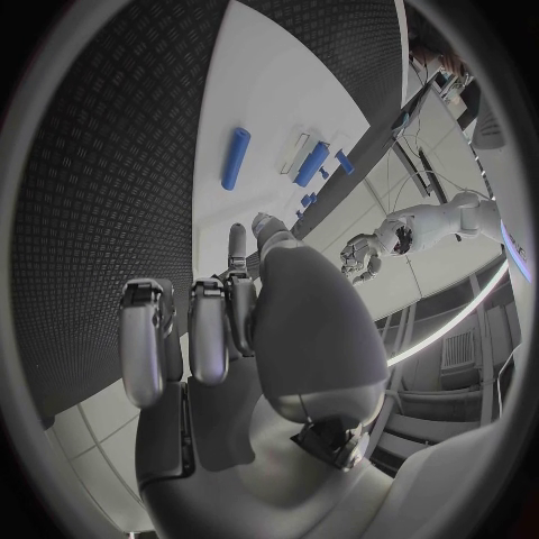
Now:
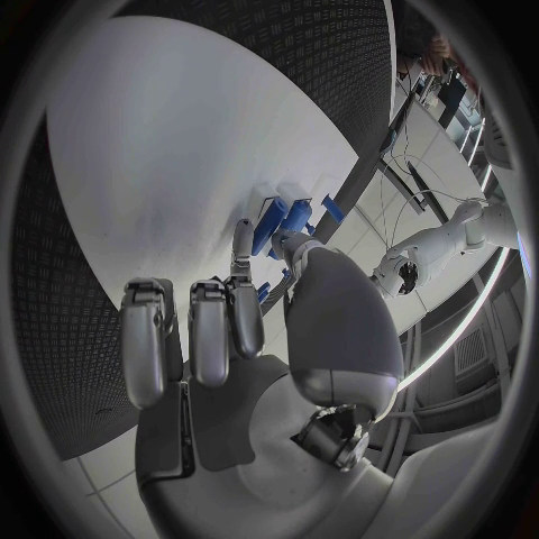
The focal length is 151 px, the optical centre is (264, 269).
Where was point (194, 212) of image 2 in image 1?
[263, 127]
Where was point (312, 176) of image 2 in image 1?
[330, 130]
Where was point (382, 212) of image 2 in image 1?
[388, 191]
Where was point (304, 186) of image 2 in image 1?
[324, 135]
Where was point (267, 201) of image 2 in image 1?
[303, 136]
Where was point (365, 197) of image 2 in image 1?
[375, 172]
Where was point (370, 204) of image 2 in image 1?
[378, 180]
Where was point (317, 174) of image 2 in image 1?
[334, 129]
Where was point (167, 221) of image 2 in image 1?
[250, 125]
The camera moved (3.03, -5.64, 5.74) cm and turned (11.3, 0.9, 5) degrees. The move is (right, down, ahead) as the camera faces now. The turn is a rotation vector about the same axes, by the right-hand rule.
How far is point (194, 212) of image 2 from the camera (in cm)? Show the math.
In image 1: (263, 127)
Lens distortion: too large to triangulate
Depth by eye ≈ 8.2 cm
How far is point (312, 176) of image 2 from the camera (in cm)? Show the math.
In image 1: (330, 130)
Lens distortion: too large to triangulate
Depth by eye ≈ 15.8 cm
